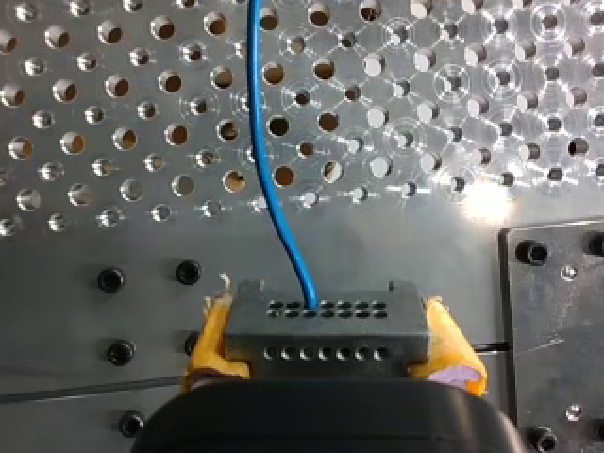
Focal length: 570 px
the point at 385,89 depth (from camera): 9 in.
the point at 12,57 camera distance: 9 in.
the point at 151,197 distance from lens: 9 in.
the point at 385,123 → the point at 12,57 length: 6 in.
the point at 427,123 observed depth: 9 in.
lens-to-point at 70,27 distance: 9 in.
